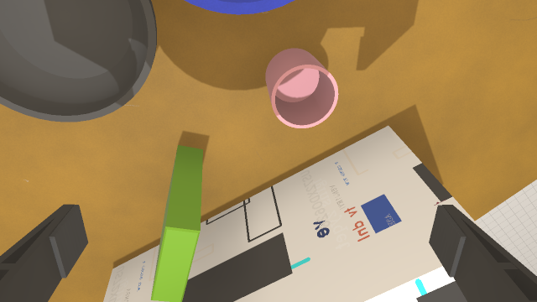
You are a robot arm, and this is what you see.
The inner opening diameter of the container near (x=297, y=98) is 1.2 inches.
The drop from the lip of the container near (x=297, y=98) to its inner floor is 1.1 inches.
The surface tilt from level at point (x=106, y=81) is 48°.
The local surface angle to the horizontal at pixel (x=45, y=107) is 84°.
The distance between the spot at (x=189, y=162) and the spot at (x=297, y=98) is 2.8 inches.
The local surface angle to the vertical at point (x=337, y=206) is 0°.
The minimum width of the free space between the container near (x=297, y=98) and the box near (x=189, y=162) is 2.1 inches.
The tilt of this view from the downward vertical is 31°.
